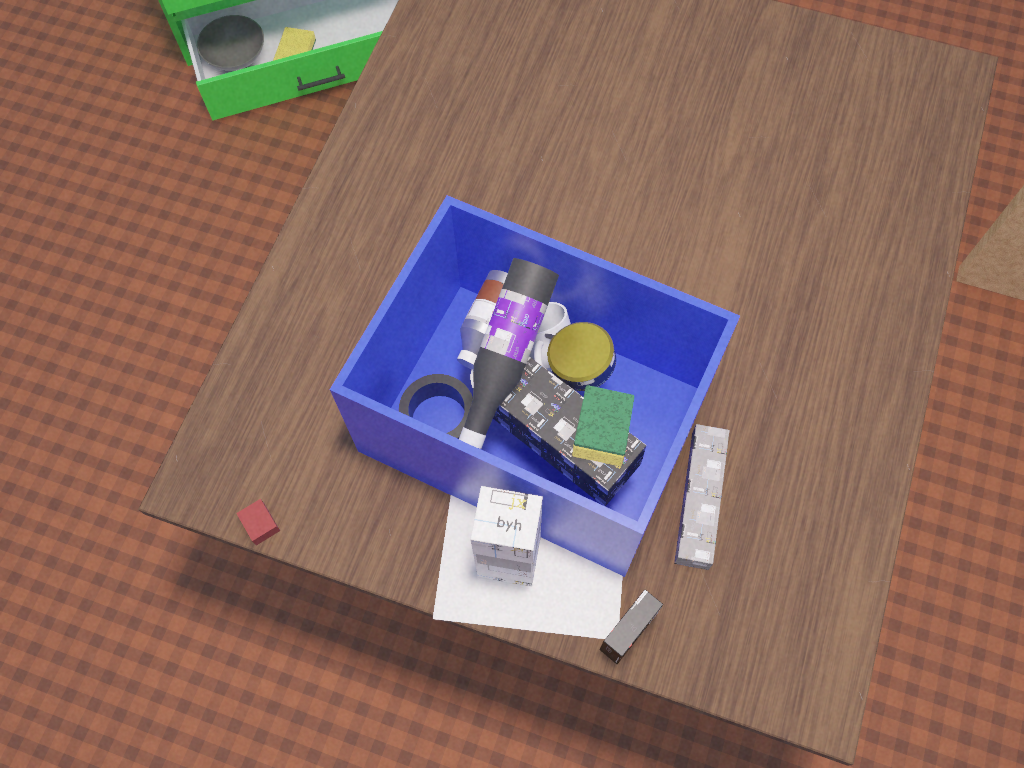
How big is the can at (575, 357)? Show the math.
Actual size ≈ 8.4 cm
Endpoints: (549, 365), (613, 347)
Apparent size = √((613 - 549)² + (365 - 347)²) = 66 px
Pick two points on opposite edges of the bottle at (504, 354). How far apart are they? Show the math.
Actual size ≈ 5.8 cm
Endpoints: (480, 346), (525, 362)
Apparent size = √((525 - 480)² + (362 - 346)²) = 48 px
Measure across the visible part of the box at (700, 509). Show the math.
Actual size ≈ 19.2 cm
Endpoints: (693, 566), (712, 427)
Apparent size = √((712 - 693)² + (566 - 427)²) = 140 px
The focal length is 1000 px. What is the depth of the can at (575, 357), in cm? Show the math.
Depth = focal length × actual size / apparent size = 1000 × 8.4 / 66 = 127.3 cm
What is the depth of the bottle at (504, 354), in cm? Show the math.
Depth = focal length × actual size / apparent size = 1000 × 5.8 / 48 = 120.8 cm
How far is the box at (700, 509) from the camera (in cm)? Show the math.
Depth = focal length × actual size / apparent size = 1000 × 19.2 / 140 = 137.1 cm
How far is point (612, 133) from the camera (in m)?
1.59
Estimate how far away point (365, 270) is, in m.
1.50
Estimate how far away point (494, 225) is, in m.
1.27
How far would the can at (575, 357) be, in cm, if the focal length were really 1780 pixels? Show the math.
Depth = focal length × actual size / apparent size = 1780 × 8.4 / 66 = 226.5 cm
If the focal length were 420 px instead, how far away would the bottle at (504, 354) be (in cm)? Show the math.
Depth = focal length × actual size / apparent size = 420 × 5.8 / 48 = 50.8 cm
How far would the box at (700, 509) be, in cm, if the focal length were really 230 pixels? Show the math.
Depth = focal length × actual size / apparent size = 230 × 19.2 / 140 = 31.5 cm
